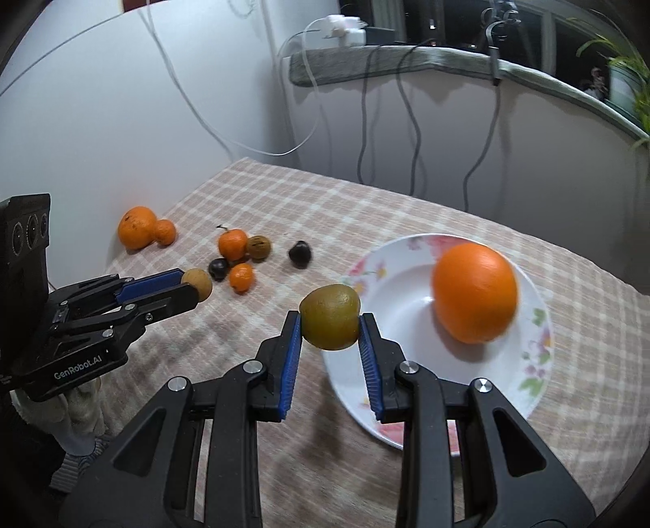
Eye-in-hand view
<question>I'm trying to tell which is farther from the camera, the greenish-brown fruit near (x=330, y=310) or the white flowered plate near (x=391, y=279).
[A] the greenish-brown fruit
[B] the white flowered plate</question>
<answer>B</answer>
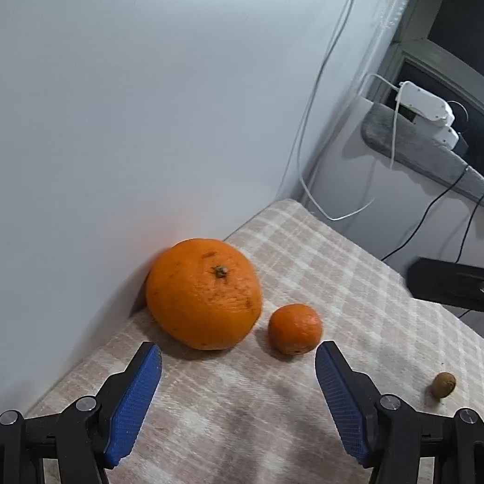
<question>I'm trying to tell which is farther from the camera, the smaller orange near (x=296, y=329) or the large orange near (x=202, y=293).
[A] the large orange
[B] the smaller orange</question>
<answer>B</answer>
